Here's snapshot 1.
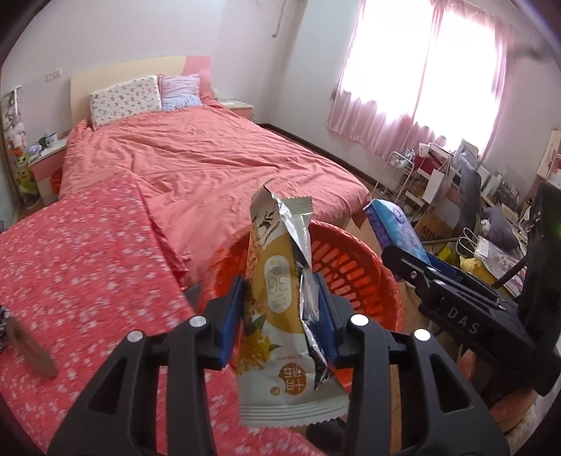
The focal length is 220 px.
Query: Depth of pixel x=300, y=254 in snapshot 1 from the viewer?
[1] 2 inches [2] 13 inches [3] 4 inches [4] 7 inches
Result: 3
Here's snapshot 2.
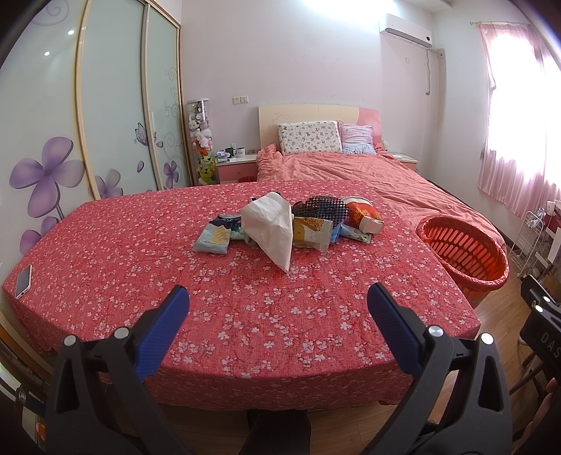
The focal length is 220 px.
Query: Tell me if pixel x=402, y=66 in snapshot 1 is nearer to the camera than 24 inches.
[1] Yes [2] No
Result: 2
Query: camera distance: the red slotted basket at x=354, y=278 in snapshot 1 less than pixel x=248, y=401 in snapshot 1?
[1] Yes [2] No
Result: 2
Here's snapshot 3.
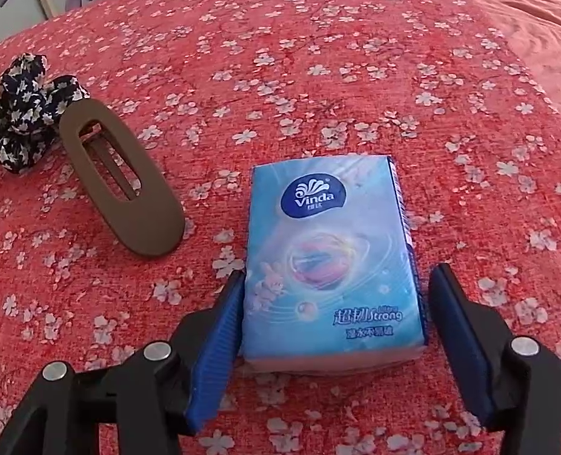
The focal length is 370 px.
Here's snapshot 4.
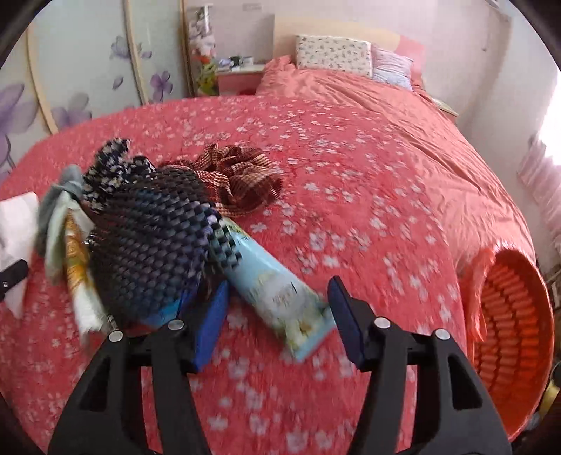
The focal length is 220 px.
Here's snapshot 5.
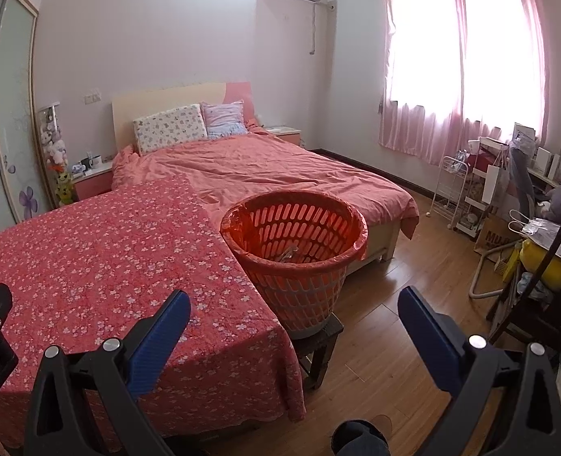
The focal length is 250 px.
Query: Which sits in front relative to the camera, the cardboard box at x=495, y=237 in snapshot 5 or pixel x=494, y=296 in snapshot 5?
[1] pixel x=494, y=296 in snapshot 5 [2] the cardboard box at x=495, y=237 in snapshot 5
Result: 1
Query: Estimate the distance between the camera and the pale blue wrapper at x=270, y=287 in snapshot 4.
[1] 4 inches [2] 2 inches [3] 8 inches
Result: 1
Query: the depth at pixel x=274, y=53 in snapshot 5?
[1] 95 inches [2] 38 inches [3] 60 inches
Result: 1
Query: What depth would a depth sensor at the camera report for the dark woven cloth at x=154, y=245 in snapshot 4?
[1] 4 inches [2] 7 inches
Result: 1
